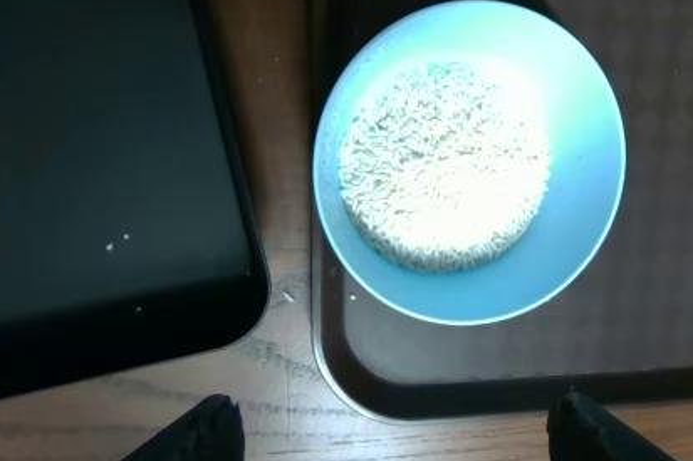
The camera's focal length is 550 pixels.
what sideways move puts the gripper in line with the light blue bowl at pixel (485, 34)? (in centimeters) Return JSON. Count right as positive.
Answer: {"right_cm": 3.7}
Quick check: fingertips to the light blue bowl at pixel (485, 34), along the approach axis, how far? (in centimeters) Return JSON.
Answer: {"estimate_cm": 15.6}
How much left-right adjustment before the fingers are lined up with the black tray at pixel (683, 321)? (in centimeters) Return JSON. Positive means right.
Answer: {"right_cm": 15.5}
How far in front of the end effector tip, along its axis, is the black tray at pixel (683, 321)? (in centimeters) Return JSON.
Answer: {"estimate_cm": 16.7}
